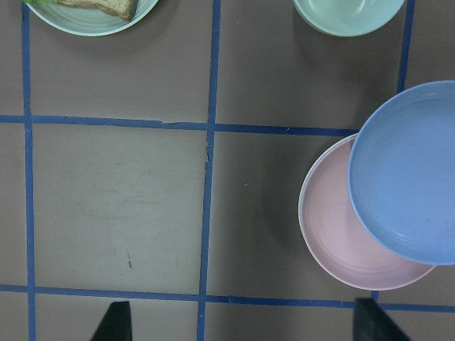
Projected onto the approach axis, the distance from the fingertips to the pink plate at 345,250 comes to 329 millimetres.
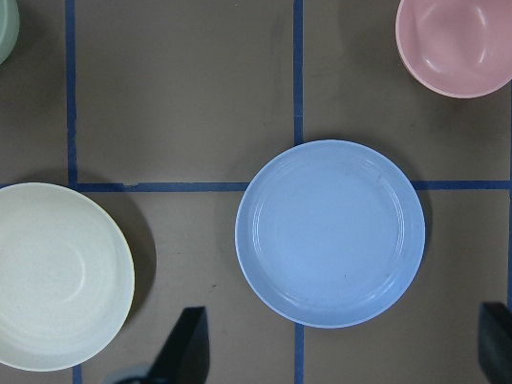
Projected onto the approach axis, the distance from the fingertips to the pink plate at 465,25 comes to 338 millimetres.
